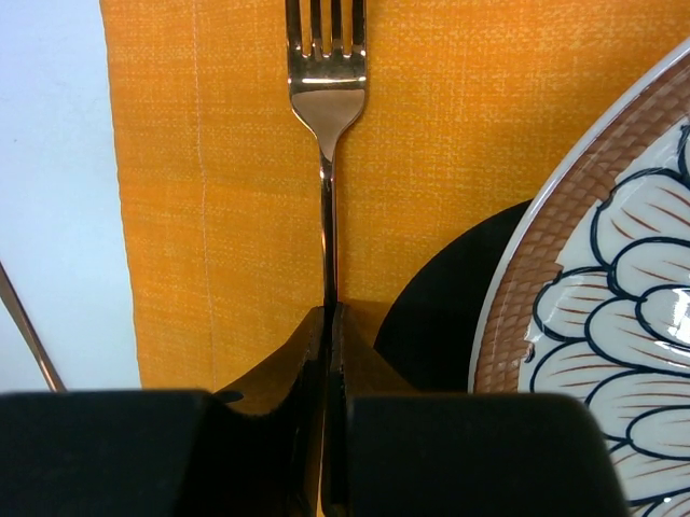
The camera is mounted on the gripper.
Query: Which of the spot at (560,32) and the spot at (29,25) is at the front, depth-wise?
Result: spot at (560,32)
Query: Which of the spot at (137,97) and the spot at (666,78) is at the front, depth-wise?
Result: spot at (666,78)
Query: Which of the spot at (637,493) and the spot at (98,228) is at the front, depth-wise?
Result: spot at (637,493)
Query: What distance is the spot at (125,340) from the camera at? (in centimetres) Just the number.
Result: 21.0
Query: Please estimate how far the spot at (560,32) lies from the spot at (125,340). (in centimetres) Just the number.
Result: 21.7
